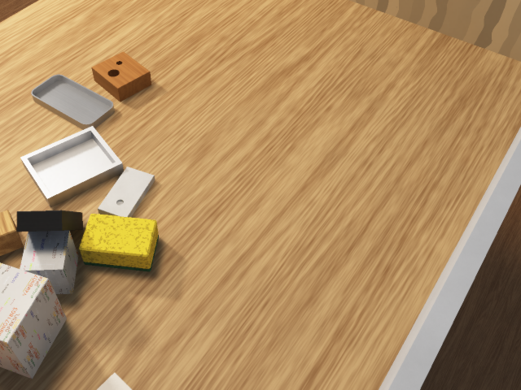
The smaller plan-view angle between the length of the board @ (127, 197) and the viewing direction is 15°.
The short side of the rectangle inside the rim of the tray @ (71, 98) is 6.3 centimetres.
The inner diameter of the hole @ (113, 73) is 2.0 centimetres.
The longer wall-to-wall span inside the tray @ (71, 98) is 13.4 centimetres.
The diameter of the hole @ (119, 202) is 1.0 centimetres.
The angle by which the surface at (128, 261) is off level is 90°.
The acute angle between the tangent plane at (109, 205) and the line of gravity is 90°.
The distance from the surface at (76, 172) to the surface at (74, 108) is 14.5 centimetres.
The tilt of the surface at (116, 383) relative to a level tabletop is 0°.
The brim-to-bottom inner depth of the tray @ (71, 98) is 1.2 centimetres.
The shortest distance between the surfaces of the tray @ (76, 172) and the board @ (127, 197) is 0.5 centimetres.
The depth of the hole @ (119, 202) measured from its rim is 0.4 centimetres.
